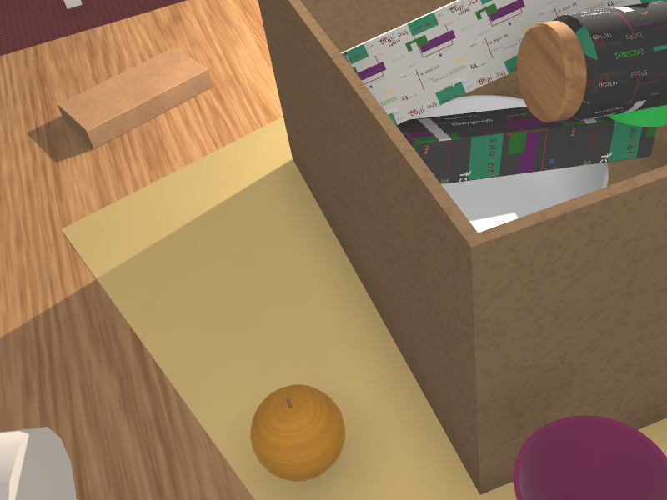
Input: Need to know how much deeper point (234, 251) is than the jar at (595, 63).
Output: 218 mm
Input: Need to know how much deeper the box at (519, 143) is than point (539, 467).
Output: 132 mm
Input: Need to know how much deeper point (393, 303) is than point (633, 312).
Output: 130 mm
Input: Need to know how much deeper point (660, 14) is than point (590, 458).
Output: 70 mm
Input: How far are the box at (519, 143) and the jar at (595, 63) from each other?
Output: 91 mm
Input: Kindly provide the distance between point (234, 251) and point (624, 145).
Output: 333 mm
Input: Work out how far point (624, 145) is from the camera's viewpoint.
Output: 613 mm
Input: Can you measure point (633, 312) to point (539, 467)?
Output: 100 mm
